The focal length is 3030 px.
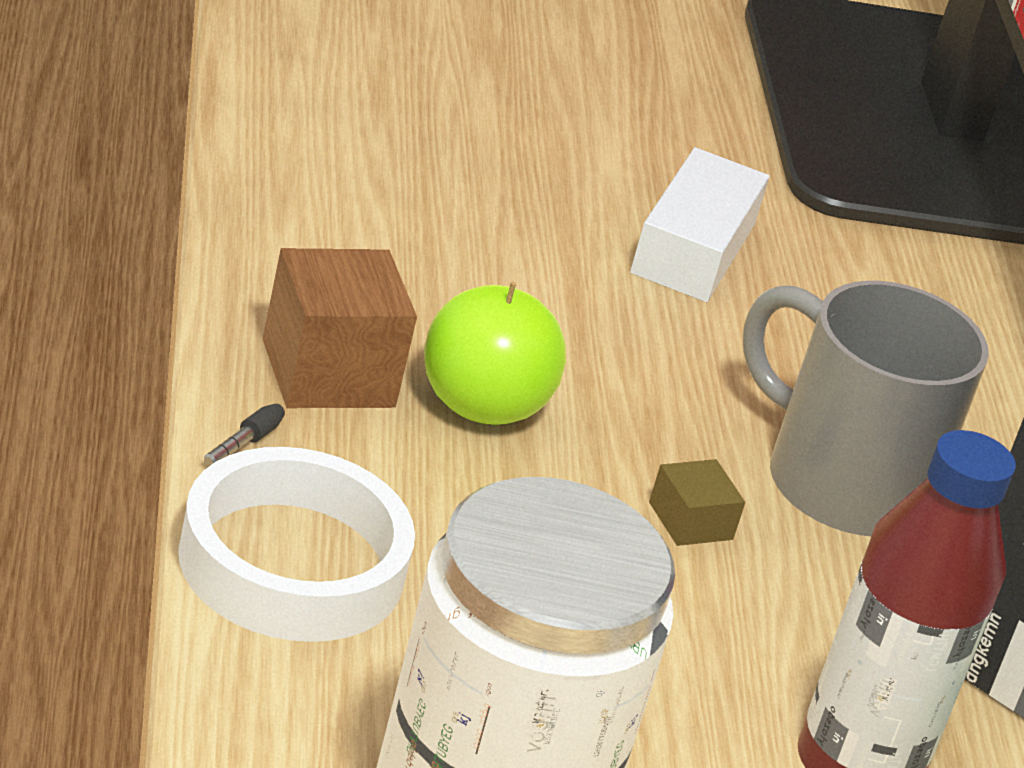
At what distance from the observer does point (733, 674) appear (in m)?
1.239

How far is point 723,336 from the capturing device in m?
1.435

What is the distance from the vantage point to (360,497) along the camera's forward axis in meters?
1.252

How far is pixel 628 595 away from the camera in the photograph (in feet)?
3.465

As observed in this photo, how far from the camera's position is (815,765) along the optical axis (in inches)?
47.09

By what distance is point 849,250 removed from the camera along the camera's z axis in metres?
1.521

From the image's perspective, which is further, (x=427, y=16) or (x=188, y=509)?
(x=427, y=16)

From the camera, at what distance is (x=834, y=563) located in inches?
51.68

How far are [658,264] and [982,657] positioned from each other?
0.951 feet

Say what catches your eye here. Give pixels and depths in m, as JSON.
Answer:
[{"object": "bottle", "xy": [914, 615], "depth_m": 1.137}]

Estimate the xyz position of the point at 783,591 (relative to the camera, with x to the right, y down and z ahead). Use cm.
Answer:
(11.5, 8.8, 129.0)

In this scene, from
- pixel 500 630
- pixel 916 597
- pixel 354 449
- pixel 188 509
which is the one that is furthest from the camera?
pixel 354 449

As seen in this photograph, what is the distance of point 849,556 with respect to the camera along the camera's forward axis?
51.93 inches

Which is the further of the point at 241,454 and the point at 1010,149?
the point at 1010,149

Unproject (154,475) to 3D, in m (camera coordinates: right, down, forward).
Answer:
(-0.306, 0.078, 2.601)

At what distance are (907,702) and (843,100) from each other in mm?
537

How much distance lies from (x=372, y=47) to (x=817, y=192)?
0.245 meters

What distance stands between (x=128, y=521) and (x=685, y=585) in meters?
1.326
